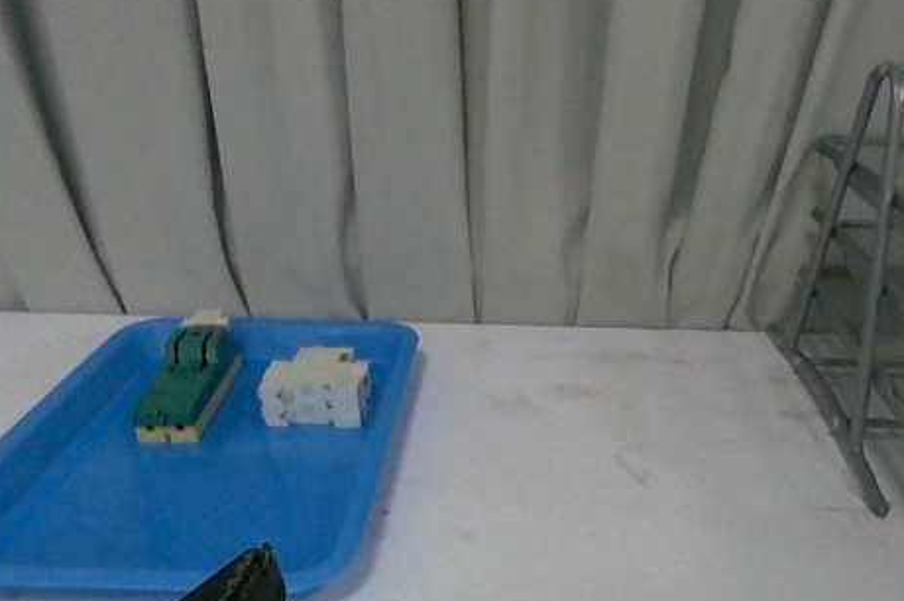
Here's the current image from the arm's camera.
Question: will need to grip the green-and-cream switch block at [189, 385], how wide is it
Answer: 5.4 centimeters.

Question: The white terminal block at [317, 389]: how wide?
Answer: 8.3 centimeters.

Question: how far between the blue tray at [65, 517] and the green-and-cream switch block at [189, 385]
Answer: 13.4 centimeters.

